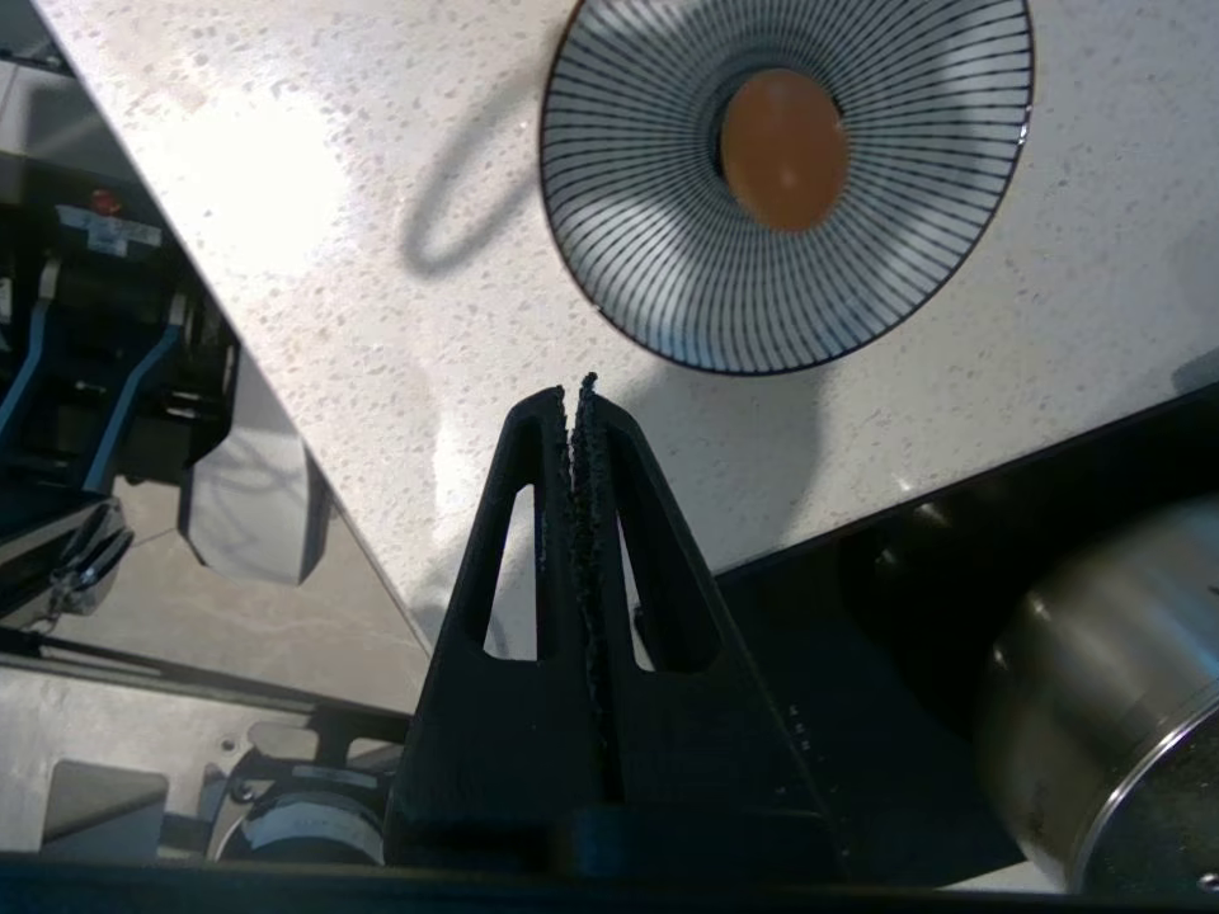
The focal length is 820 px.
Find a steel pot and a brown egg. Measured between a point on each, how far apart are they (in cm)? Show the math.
Steel pot: at (1145, 711), depth ≈ 33.5 cm
Brown egg: at (784, 149), depth ≈ 29.6 cm
Offset across the image ≈ 27.1 cm
Depth offset = 33.5 − 29.6 = 3.9 cm
Distance = √(offset across the image² + depth offset²) = √(27.1² + 3.9²) = 27.4 cm
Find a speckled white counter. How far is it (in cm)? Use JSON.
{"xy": [333, 217], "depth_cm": 33.9}
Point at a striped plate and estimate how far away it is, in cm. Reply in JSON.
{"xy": [677, 254], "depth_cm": 33.6}
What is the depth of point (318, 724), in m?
0.411
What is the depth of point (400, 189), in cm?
33.4
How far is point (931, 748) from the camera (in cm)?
48.4
